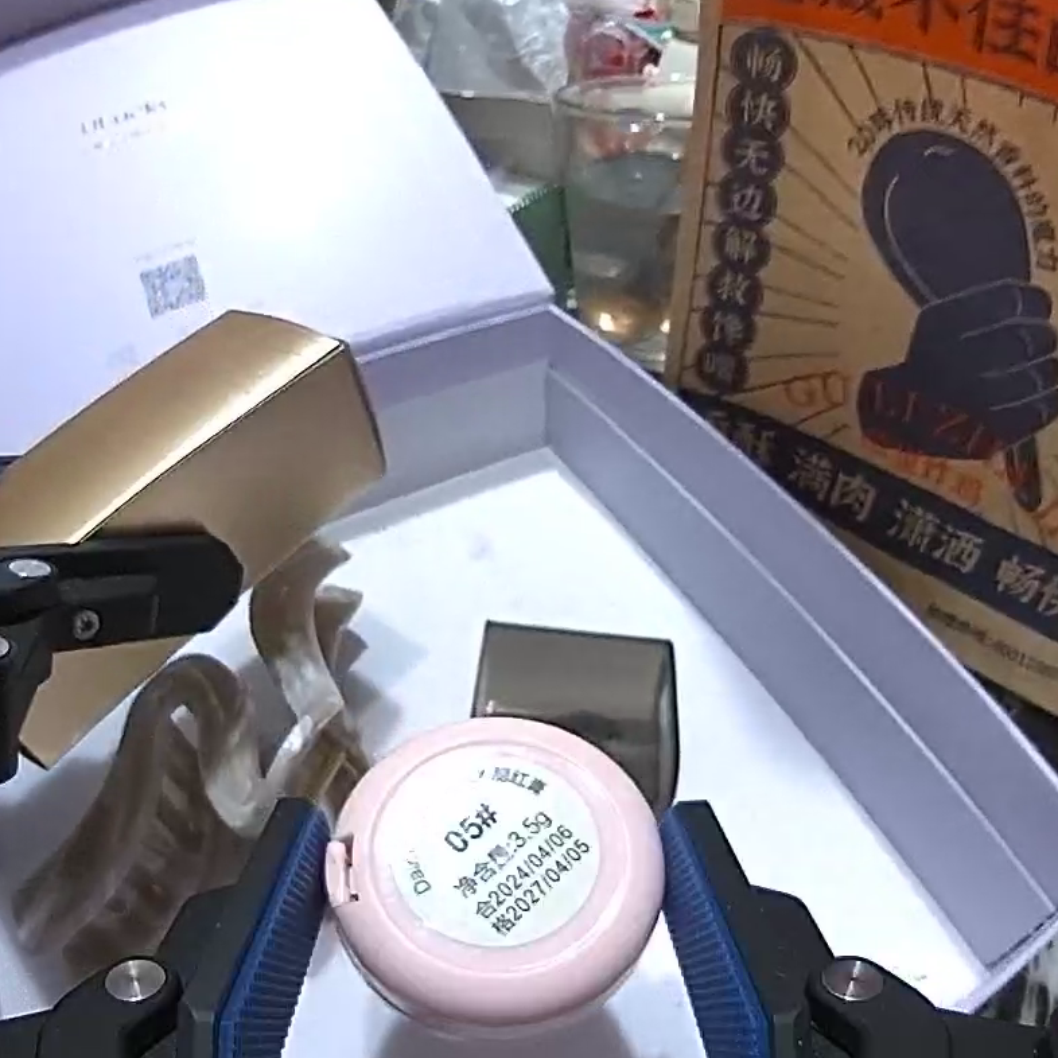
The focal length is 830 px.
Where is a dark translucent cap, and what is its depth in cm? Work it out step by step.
Pixel: (580, 704)
Endpoints: (473, 707), (678, 728)
Size in pixels = sqrt((678 - 473)**2 + (728 - 707)**2) = 206 px
Actual size ~ 4.2 cm
Distance = focal length * actual size / size in pixels = 830 * 4.2 / 206 = 16.9 cm
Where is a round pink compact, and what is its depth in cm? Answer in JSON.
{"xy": [500, 886], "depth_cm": 10.8}
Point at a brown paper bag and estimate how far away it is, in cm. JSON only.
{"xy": [1025, 260], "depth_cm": 13.8}
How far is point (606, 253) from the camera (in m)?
0.317
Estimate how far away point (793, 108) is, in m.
0.152
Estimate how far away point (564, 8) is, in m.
0.329
